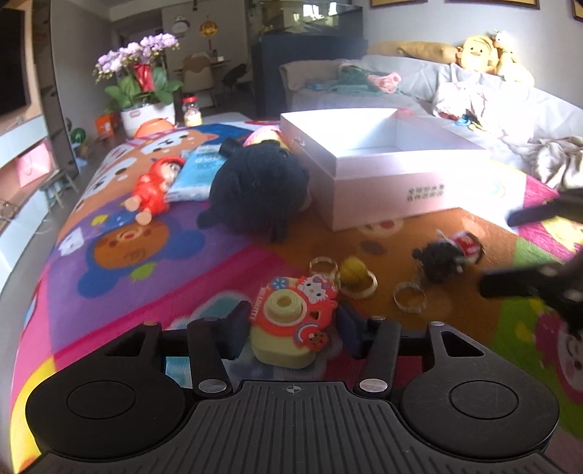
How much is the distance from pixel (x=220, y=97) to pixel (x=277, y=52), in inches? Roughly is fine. 87
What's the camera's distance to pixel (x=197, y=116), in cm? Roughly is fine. 110
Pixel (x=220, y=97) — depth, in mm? 3617
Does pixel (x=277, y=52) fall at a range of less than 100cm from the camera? No
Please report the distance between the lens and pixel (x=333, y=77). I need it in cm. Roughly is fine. 172
